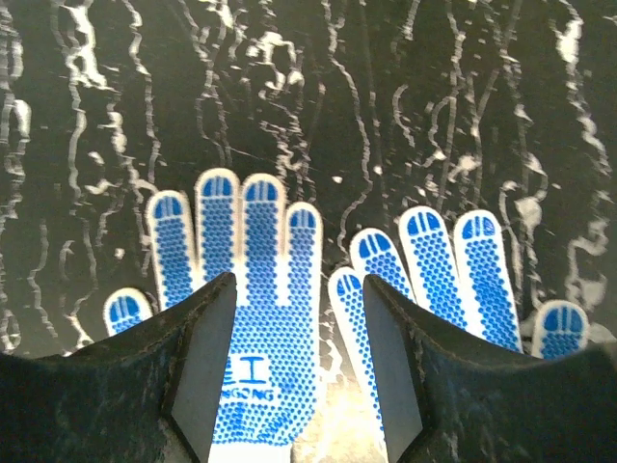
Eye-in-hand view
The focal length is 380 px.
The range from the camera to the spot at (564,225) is nine inches.
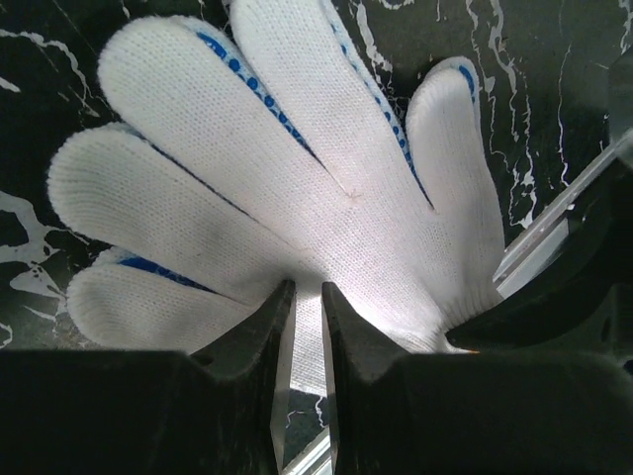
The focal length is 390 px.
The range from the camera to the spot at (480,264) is seven inches.
